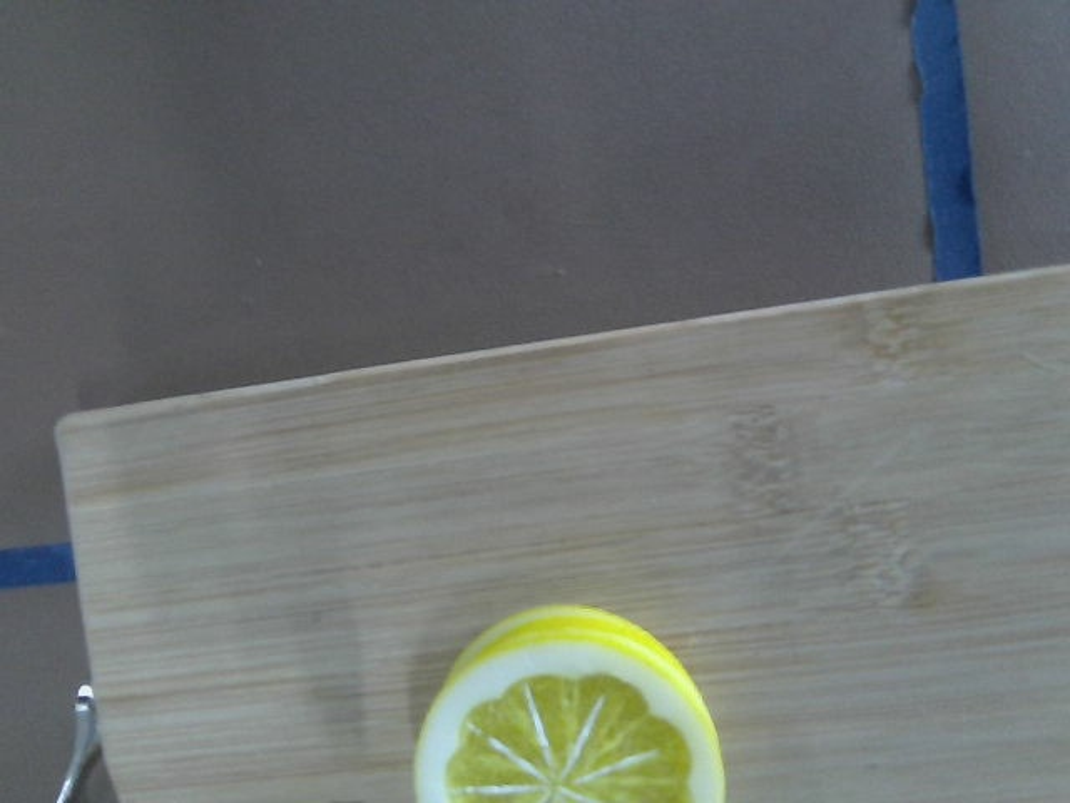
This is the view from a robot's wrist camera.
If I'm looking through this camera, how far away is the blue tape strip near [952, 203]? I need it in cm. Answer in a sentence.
The range from the camera to the blue tape strip near [952, 203] is 17 centimetres.
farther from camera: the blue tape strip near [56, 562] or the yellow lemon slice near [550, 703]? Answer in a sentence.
Between the blue tape strip near [56, 562] and the yellow lemon slice near [550, 703], the more distant from the lens is the blue tape strip.
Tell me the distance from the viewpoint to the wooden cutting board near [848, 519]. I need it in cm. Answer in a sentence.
The depth of the wooden cutting board near [848, 519] is 16 centimetres.
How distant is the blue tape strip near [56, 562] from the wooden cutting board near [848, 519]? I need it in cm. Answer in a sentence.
The blue tape strip near [56, 562] lies at a distance from the wooden cutting board near [848, 519] of about 19 centimetres.
